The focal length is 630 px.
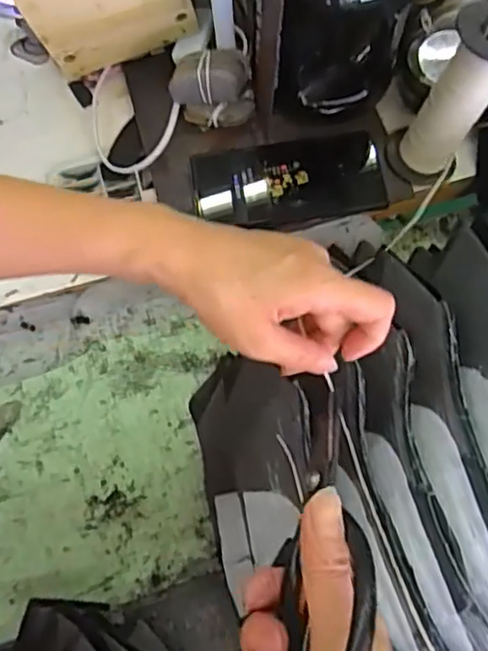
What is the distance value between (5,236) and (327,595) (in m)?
0.219

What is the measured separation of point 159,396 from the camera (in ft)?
1.697

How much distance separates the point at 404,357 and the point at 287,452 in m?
0.093

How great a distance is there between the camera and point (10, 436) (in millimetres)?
510

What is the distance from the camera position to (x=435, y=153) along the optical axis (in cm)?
50.3

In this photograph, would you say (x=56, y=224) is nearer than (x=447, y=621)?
Yes

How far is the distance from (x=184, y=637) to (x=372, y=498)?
167mm

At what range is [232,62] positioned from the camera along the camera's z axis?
492 mm

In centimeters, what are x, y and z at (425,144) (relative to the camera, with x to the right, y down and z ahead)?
(14.5, -14.5, 49.6)

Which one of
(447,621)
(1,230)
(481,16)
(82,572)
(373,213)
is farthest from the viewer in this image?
(373,213)

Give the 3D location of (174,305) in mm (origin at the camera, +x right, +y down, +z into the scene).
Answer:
(-59, -19, 534)

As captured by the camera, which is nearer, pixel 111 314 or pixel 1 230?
pixel 1 230

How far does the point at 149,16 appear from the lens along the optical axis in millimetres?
498

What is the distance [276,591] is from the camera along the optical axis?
0.328m

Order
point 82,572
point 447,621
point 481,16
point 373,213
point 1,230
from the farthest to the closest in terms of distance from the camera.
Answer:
point 373,213 > point 82,572 > point 481,16 > point 447,621 > point 1,230

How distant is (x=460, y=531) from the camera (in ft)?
1.200

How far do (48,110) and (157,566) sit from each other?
0.395m

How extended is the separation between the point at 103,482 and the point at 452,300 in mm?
289

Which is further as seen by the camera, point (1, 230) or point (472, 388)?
point (472, 388)

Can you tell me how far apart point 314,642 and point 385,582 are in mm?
91

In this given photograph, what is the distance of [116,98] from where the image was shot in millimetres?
556

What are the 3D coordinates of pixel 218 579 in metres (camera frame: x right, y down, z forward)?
(-0.019, 0.170, 0.466)

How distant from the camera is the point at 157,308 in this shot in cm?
53.5
